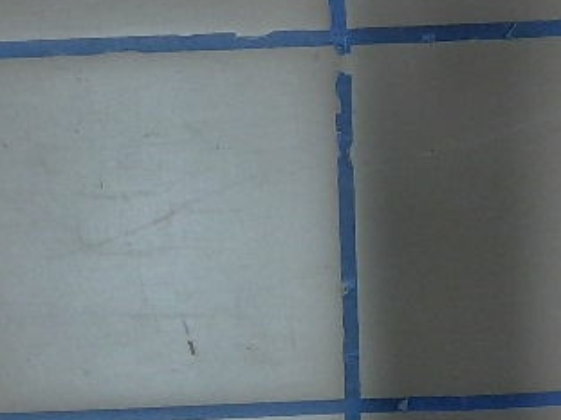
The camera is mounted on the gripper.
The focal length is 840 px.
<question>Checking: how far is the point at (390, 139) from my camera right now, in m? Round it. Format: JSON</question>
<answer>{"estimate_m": 0.51}</answer>
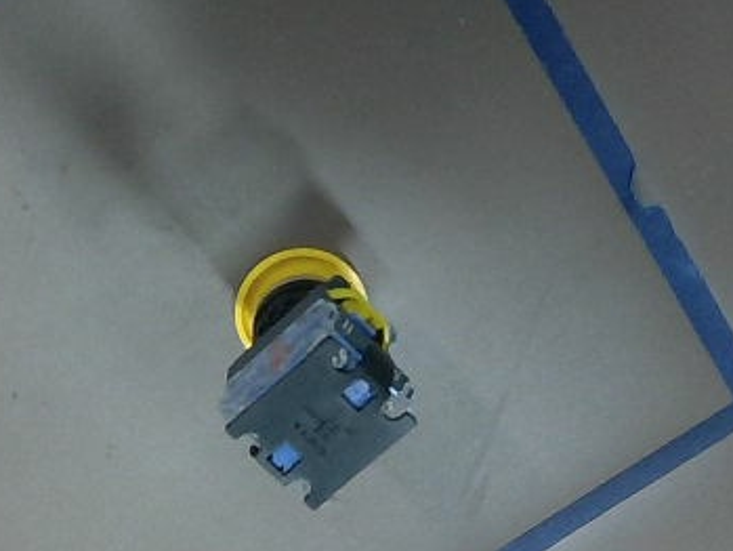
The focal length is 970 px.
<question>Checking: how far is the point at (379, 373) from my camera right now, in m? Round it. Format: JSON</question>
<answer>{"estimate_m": 0.22}</answer>
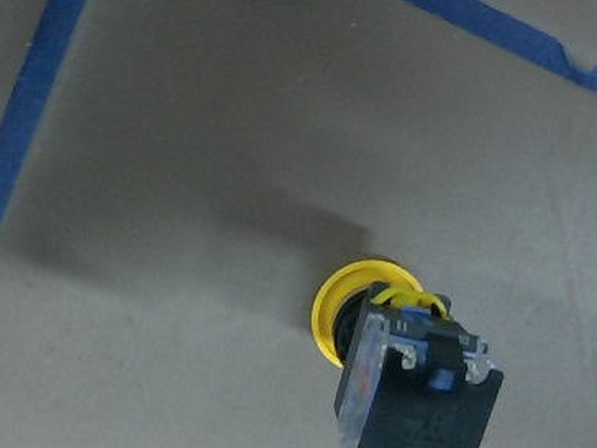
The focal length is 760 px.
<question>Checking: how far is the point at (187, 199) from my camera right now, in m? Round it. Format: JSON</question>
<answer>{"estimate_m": 0.24}</answer>
